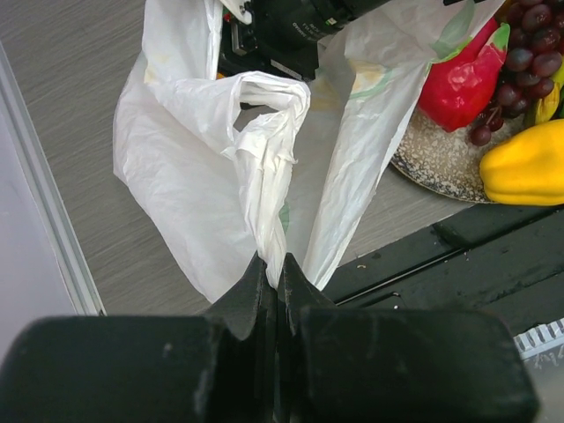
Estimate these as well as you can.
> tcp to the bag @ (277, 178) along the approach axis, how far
about 0.8in
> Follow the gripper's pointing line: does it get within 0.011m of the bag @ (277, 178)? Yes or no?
no
